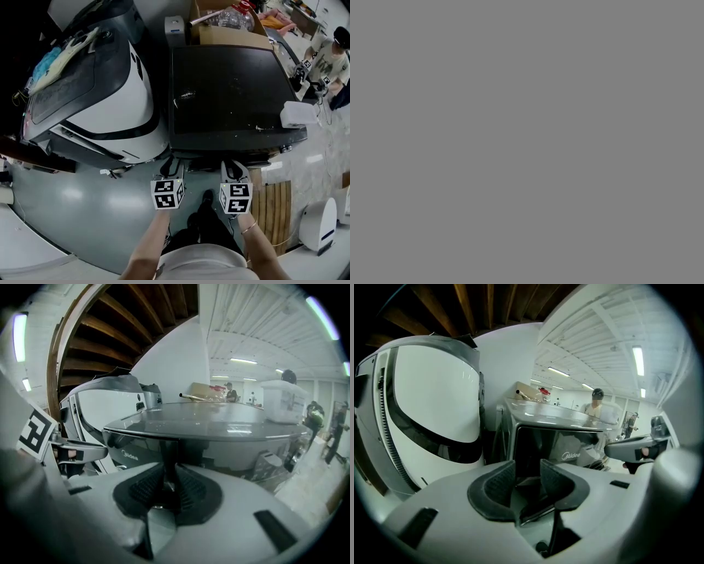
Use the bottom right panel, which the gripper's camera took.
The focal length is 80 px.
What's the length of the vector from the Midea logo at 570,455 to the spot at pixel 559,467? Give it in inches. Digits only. 2.5
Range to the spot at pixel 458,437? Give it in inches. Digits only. 8.8
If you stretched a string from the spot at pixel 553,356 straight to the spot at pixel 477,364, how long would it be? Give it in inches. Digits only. 128.5
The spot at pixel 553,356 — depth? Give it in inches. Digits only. 97.8
